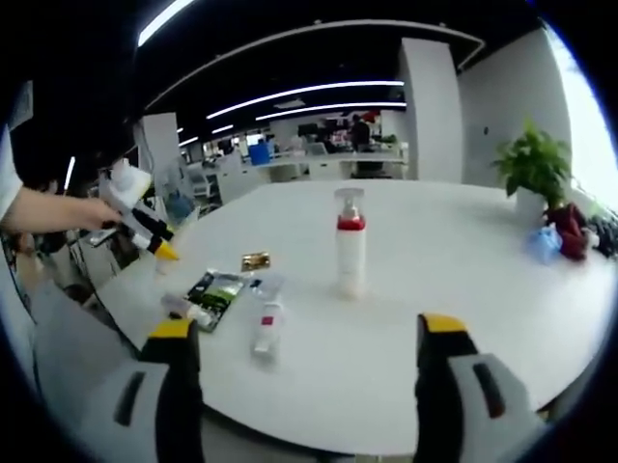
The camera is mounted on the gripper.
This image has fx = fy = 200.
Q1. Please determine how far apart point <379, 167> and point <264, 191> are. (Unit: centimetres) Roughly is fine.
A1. 279 centimetres.

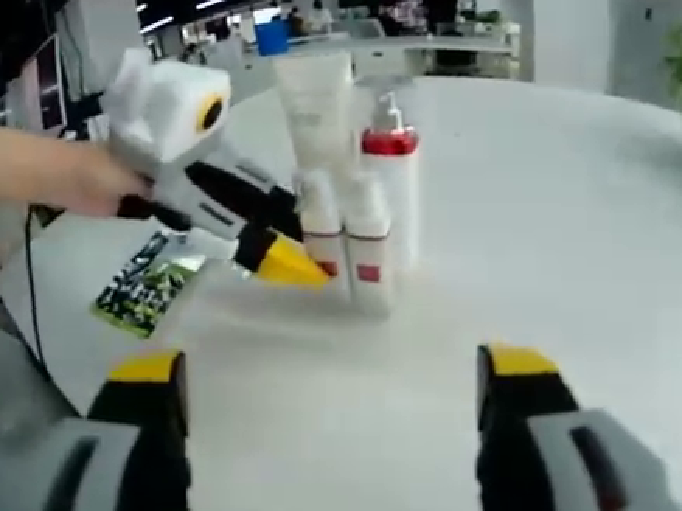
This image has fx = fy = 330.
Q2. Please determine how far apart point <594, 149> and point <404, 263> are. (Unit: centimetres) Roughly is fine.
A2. 47 centimetres.

